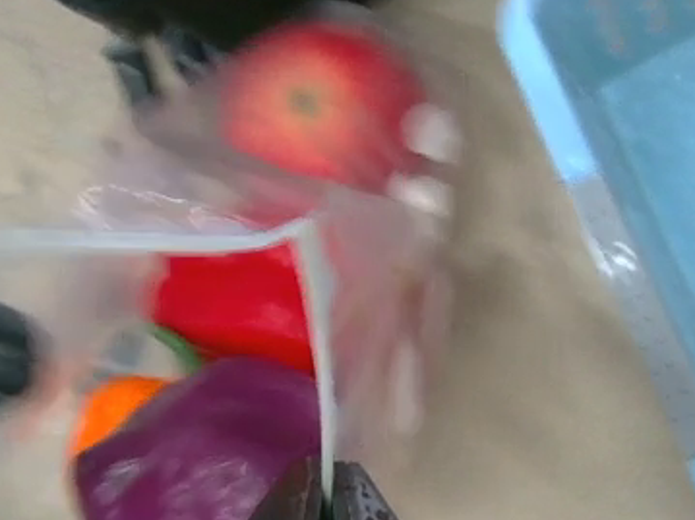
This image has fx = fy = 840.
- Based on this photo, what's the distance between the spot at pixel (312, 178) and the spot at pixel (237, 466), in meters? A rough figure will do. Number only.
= 0.13
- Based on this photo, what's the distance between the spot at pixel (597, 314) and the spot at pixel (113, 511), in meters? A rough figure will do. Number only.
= 0.20
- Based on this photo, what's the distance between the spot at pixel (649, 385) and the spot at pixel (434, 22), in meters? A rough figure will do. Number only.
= 0.17
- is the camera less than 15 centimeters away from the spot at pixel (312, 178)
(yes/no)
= No.
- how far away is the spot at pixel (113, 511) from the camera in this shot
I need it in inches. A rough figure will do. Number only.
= 7
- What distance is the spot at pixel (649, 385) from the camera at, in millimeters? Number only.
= 295
